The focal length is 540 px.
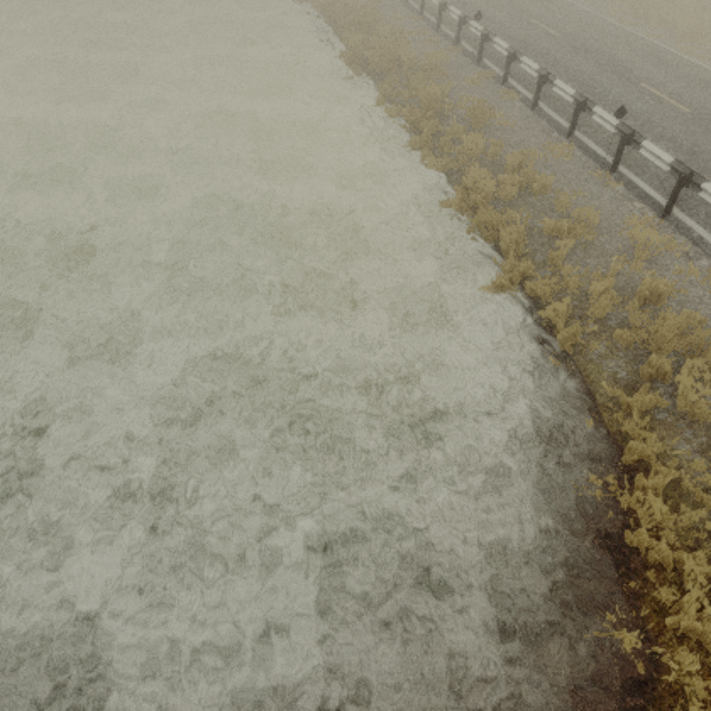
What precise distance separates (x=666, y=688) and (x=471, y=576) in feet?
6.83

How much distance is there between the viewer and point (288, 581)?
575cm

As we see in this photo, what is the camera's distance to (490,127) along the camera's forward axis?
14513 mm

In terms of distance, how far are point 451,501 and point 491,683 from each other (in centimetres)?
210

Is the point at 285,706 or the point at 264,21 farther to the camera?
the point at 264,21

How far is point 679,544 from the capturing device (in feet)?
19.0

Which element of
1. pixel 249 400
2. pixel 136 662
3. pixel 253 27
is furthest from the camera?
pixel 253 27

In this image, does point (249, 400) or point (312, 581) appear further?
point (249, 400)

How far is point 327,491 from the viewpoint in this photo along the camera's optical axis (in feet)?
21.9

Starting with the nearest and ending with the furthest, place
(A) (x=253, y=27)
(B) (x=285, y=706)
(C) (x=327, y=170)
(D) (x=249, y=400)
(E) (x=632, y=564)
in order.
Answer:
(B) (x=285, y=706) < (E) (x=632, y=564) < (D) (x=249, y=400) < (C) (x=327, y=170) < (A) (x=253, y=27)

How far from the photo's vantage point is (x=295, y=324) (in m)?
9.30

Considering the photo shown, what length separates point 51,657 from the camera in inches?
203

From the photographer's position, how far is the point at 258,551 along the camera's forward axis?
19.8 feet

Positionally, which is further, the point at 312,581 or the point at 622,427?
the point at 622,427

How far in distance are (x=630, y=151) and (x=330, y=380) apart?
32.3ft

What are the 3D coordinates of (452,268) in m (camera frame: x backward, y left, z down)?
(-10.47, -1.88, -1.60)

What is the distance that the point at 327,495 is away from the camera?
6622 mm

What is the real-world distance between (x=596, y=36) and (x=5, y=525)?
76.1 ft

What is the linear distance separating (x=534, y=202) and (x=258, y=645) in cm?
996

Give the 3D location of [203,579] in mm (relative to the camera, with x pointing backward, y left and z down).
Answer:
(-5776, 1646, 2474)

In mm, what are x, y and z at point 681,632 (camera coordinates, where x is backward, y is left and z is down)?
(-5052, -3299, 2805)

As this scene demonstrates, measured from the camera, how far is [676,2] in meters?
25.5

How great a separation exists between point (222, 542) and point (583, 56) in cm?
1921
